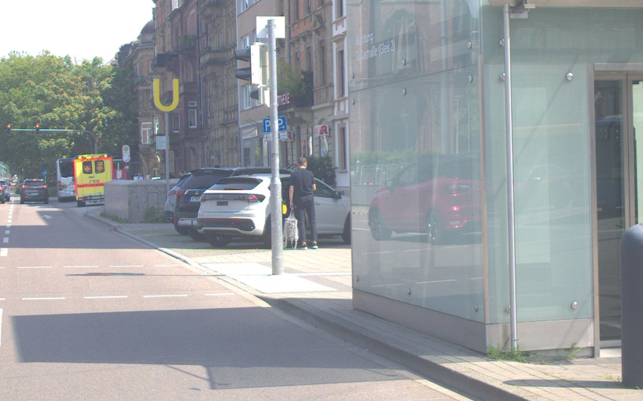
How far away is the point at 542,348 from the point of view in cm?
975

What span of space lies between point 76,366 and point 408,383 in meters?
2.65

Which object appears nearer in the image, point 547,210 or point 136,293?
point 547,210

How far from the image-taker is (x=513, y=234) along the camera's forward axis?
9.75m

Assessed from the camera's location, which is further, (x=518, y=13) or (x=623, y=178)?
(x=623, y=178)

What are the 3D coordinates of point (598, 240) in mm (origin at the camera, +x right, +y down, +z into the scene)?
(2030, 290, 9908)

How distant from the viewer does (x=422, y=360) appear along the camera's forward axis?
9906 mm

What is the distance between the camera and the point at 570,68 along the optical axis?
9812 millimetres

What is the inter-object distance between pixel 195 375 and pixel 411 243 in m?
2.55

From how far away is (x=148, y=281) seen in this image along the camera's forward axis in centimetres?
1829

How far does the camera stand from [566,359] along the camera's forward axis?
9.89 m

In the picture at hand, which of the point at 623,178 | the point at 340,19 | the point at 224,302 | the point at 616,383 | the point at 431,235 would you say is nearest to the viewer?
the point at 616,383

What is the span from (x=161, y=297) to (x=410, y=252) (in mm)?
4801

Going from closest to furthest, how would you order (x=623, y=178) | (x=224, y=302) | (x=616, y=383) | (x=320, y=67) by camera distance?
(x=616, y=383) < (x=623, y=178) < (x=224, y=302) < (x=320, y=67)

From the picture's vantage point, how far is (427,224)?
11.1 meters

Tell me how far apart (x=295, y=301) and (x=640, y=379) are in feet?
20.9

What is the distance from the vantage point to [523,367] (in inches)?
381

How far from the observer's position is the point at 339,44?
63.3m

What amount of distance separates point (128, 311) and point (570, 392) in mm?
6725

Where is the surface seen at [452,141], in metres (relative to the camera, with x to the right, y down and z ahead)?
(1.02, -0.45, 10.49)

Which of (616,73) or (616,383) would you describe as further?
(616,73)

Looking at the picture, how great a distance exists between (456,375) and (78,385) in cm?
264

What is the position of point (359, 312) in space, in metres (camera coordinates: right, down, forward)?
(0.36, 1.07, 12.94)
